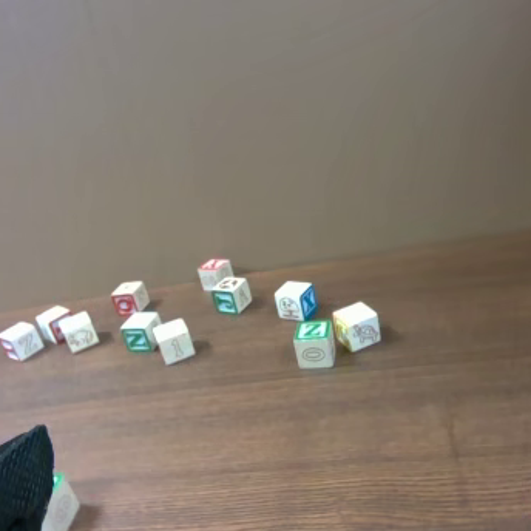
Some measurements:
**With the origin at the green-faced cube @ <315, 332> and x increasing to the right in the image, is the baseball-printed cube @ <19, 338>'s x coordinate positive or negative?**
negative

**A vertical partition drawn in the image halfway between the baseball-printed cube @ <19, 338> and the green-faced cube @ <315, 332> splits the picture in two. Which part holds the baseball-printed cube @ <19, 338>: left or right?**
left

